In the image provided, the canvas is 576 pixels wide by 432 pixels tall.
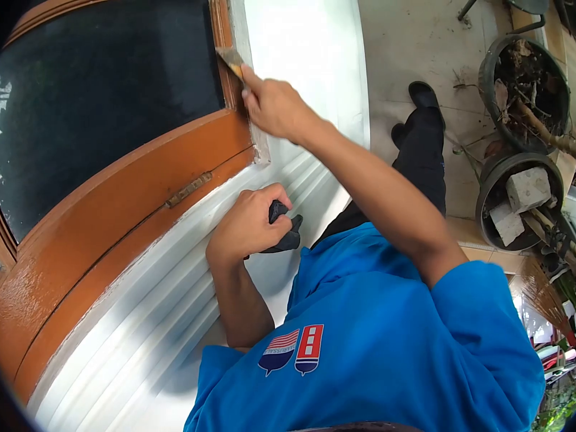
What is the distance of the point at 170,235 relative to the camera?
254 mm

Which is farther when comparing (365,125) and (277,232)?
(365,125)

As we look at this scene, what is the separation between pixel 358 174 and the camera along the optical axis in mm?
252

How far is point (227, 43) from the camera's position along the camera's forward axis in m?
0.26

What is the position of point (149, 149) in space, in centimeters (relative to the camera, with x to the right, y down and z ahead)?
(-16.9, -7.8, 22.0)

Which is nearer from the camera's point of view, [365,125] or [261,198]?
[261,198]

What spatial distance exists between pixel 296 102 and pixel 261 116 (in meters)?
0.05

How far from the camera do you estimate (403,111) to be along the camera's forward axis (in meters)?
0.83

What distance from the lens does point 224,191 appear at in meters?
0.33

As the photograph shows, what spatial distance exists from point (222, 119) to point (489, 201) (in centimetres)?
76.3

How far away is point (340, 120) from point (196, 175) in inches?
18.86

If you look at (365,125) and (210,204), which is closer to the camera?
(210,204)

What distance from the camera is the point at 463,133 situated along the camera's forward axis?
726mm

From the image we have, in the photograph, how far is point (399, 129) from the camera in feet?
2.72

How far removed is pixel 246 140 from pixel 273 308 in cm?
38.4

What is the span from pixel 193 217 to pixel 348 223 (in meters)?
0.42

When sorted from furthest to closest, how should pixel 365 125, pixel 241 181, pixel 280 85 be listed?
pixel 365 125 > pixel 241 181 > pixel 280 85

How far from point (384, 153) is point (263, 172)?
33.39 inches

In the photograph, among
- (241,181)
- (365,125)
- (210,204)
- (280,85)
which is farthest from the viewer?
(365,125)

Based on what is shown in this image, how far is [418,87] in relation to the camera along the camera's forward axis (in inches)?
26.23

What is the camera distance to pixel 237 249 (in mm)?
263

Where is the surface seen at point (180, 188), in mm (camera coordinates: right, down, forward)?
(-144, -35, 270)

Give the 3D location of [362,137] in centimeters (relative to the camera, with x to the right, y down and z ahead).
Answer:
(25.3, -26.8, 69.5)
